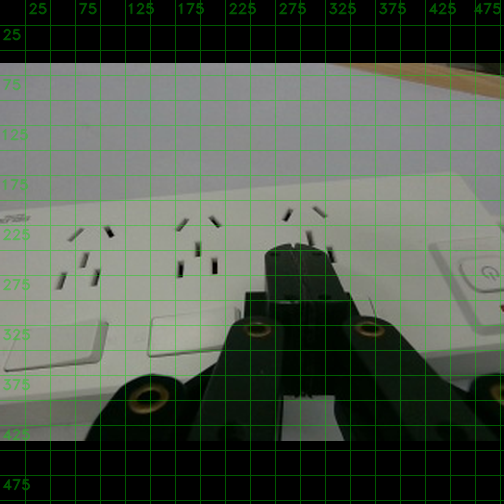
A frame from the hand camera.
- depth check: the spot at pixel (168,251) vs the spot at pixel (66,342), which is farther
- the spot at pixel (168,251)
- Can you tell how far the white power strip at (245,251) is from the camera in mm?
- approximately 130 millimetres
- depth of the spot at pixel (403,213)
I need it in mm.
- approximately 139 millimetres
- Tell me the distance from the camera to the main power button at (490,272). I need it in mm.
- approximately 114 millimetres
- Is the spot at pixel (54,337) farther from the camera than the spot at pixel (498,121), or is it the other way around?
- the spot at pixel (498,121)
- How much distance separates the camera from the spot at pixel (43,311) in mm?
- approximately 119 millimetres
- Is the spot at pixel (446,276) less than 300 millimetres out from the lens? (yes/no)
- yes
